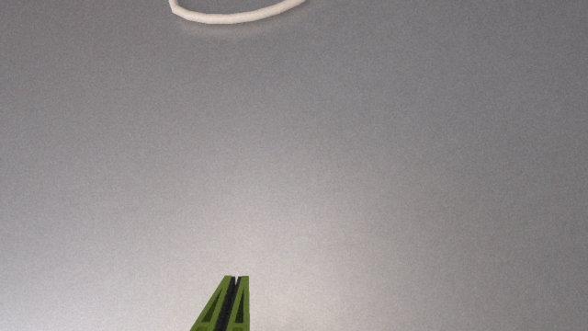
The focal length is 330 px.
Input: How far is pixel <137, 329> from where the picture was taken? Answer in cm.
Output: The camera's distance to pixel <137, 329> comes out to 15 cm.
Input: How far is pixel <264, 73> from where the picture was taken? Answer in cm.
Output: The camera's distance to pixel <264, 73> comes out to 19 cm.
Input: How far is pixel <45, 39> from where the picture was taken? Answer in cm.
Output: The camera's distance to pixel <45, 39> comes out to 19 cm.
